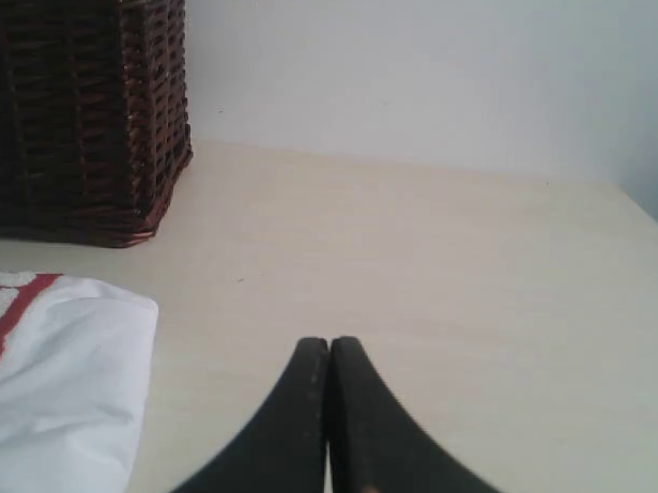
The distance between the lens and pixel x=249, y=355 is 0.372 m.
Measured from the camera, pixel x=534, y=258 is 0.533 m away.
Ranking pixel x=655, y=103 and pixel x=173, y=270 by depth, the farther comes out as pixel x=655, y=103.
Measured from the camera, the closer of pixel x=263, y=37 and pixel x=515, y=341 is pixel x=515, y=341.
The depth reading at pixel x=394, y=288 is 0.462 m.
